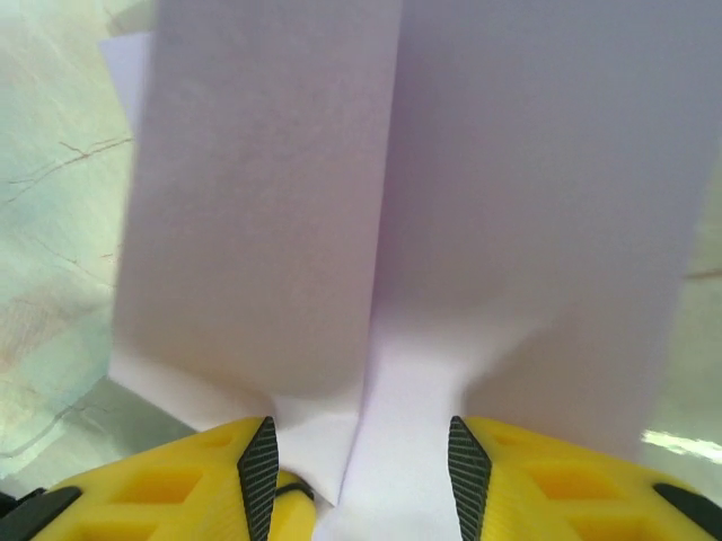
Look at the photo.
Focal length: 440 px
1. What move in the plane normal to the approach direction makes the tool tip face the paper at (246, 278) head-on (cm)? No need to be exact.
Left 3 cm, up 3 cm
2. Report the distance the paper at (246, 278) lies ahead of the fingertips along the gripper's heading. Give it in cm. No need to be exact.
2 cm
